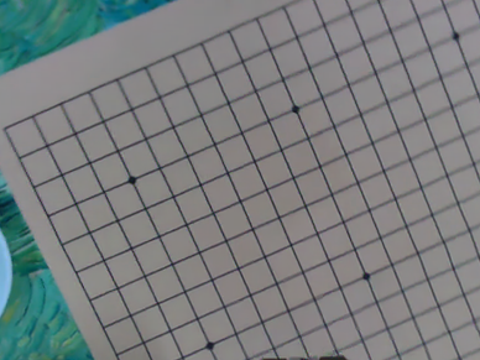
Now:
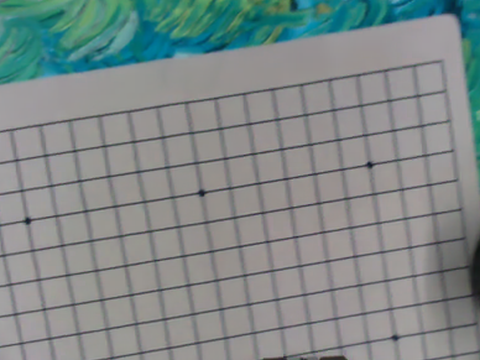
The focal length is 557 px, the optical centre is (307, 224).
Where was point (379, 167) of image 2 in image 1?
[465, 37]
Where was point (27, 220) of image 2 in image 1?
[132, 180]
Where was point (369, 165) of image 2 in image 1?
[455, 36]
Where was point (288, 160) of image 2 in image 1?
[374, 52]
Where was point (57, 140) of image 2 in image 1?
[139, 90]
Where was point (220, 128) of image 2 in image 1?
[298, 36]
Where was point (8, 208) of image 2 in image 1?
[108, 172]
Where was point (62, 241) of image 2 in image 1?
[174, 192]
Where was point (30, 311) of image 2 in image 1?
[158, 269]
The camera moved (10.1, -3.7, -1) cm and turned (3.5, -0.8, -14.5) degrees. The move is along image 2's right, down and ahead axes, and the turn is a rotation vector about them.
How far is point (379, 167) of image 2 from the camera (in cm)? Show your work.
Same point in image 1: (465, 37)
Lens distortion: small
With the camera's turn undone = (465, 37) rotated by (-3.5, 0.8, 14.5) degrees = (508, 119)
Shift in x = 508 - 379 = 129 px
Pixels from centre = 508 - 307 = 201 px
Depth = (focal length * move right - pixels from centre * move ahead) / shift = (557 * 10.1 - 201 * (-1)) / 129 = (5625.7 - (-201)) / 129 = 5826.7 / 129 = 45.2 cm
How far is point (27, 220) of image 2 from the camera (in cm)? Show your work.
Same point in image 1: (132, 180)
Lens distortion: small
With the camera's turn undone = (132, 180) rotated by (-3.5, 0.8, 14.5) degrees = (153, 173)
Shift in x = 153 - 27 = 126 px
Pixels from centre = 153 - 307 = -154 px
Depth = (focal length * move right - pixels from centre * move ahead) / shift = (557 * 10.1 - (-154) * (-1)) / 126 = (5625.7 - 154) / 126 = 5471.7 / 126 = 43.4 cm
